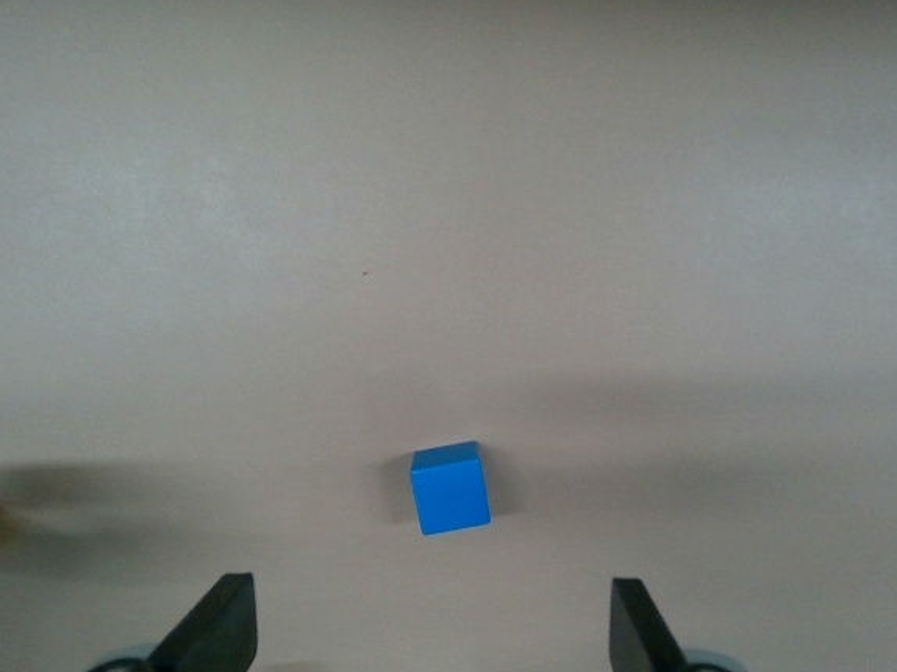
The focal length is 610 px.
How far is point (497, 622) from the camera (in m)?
0.493
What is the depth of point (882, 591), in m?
0.510
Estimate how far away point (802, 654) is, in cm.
51.4
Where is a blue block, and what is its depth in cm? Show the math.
Pixel: (449, 480)
Opposite edges: (441, 448), (457, 528)
Size in pixels = sqrt((457 - 441)^2 + (528 - 448)^2) = 82 px
True size: about 5.9 cm
Depth = focal length * true size / size in pixels = 610 * 5.9 / 82 = 43.9 cm
